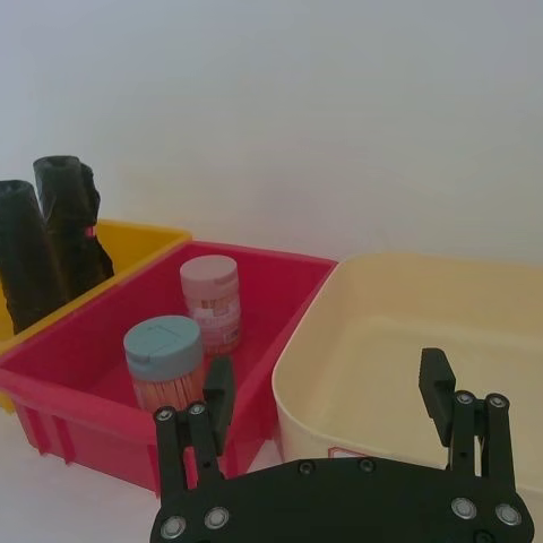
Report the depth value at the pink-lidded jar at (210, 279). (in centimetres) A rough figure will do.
Estimated at 37 cm.
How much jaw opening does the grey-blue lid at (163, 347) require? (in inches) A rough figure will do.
Roughly 2 in.
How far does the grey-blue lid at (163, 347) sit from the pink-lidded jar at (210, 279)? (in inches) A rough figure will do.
Approximately 4 in.
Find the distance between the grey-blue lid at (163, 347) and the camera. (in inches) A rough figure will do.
Roughly 11 in.
